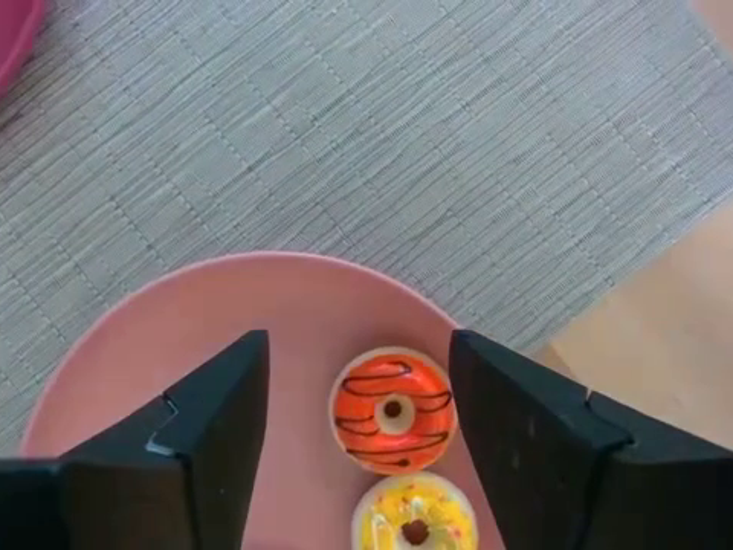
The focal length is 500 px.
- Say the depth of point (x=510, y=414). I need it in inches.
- Point (x=510, y=414) sits about 3.2 in away.
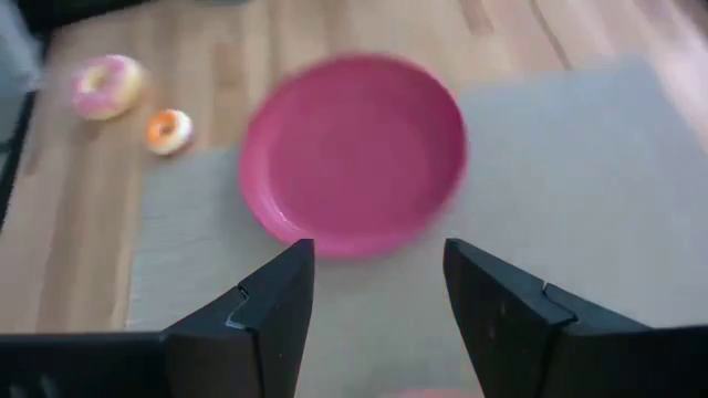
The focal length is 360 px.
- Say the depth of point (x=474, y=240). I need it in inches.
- Point (x=474, y=240) sits about 11.1 in away.
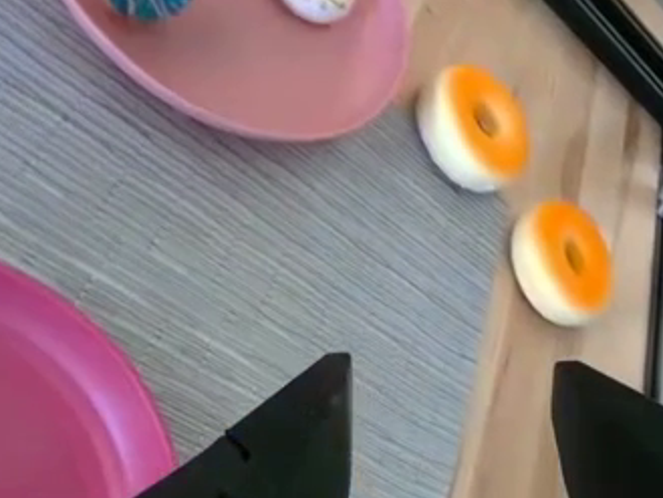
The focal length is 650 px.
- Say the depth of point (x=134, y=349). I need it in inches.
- Point (x=134, y=349) sits about 11.1 in away.
